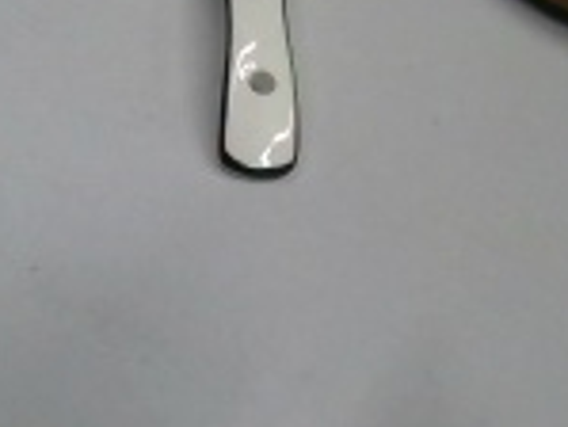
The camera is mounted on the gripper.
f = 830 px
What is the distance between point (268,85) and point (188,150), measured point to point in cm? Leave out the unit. 2.3
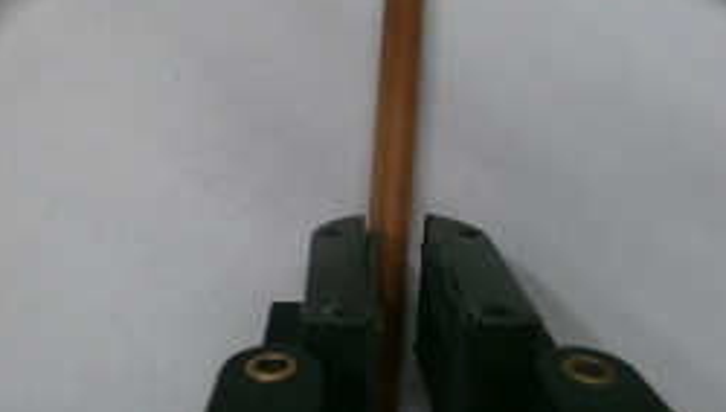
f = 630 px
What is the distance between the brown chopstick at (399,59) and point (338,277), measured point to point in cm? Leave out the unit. 6.1
